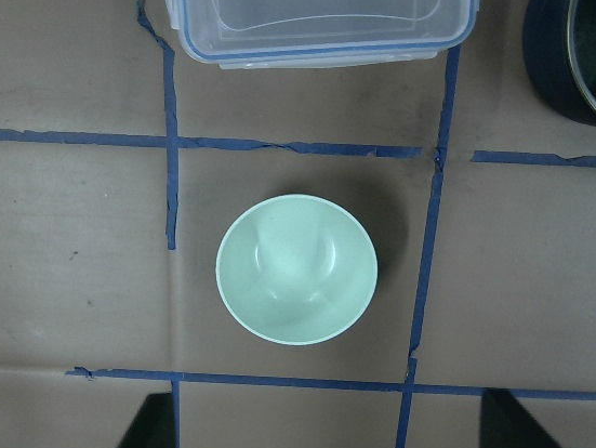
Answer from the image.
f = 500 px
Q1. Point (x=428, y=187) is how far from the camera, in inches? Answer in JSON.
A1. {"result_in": 17.7}

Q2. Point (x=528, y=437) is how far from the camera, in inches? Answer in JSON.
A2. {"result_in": 4.7}

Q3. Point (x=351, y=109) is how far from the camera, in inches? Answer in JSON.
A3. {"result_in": 17.0}

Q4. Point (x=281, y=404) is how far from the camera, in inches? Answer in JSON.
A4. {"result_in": 20.4}

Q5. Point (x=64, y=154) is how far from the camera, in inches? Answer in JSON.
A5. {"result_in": 17.5}

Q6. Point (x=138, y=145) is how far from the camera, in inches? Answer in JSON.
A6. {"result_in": 17.4}

